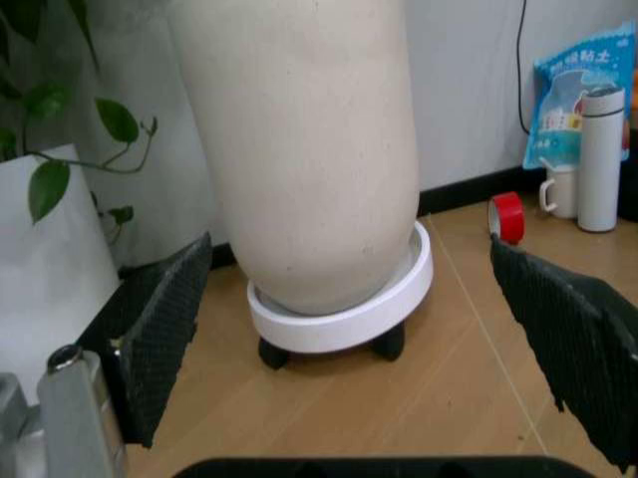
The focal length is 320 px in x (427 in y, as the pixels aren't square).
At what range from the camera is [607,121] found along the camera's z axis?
25.32 inches

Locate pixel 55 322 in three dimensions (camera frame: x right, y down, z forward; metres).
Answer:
(-0.582, 0.136, 0.705)

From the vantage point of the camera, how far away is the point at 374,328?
53.7 centimetres

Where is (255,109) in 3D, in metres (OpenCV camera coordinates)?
(-0.086, -0.138, 0.448)

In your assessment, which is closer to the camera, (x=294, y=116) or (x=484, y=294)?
(x=294, y=116)

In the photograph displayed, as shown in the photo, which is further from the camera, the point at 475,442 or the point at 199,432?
the point at 199,432

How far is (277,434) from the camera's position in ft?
1.727

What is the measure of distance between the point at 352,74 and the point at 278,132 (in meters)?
0.118

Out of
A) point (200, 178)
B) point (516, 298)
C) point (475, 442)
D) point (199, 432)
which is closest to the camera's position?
point (516, 298)

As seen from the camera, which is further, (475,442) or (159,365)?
(475,442)

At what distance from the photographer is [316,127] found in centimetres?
44.6

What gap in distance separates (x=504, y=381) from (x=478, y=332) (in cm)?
10.0

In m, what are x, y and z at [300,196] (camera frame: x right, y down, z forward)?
(-0.024, -0.048, 0.474)

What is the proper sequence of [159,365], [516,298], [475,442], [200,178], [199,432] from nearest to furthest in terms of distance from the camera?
[159,365] < [516,298] < [475,442] < [199,432] < [200,178]

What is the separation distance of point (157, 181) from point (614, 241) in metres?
1.241

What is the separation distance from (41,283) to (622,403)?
903 millimetres

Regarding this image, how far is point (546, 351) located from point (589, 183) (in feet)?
2.633

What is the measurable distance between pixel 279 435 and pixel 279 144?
34.7cm

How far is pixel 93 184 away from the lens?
1.070 meters

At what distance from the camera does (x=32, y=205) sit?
0.556m

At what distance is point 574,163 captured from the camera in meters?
0.741

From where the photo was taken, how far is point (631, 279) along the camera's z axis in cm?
58.1

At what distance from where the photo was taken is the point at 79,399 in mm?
63
